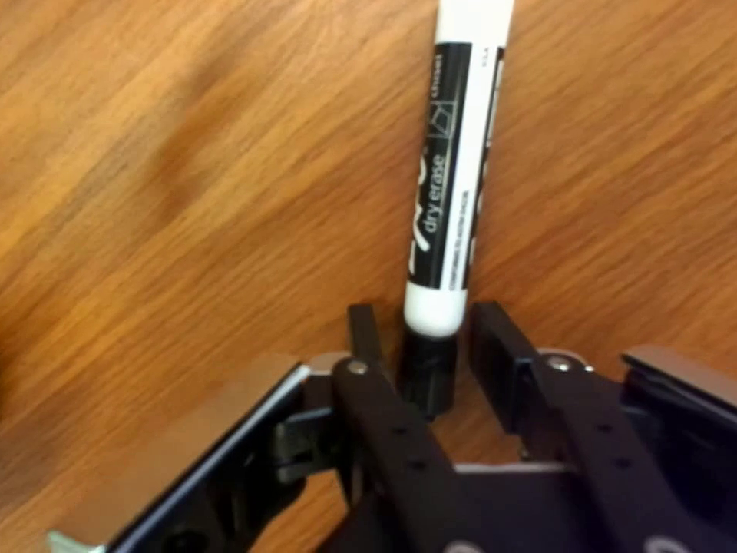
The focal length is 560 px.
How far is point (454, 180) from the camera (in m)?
0.15
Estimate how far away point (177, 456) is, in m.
0.10
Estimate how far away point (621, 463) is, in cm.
8.8
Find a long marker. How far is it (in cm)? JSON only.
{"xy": [454, 189], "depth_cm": 15.6}
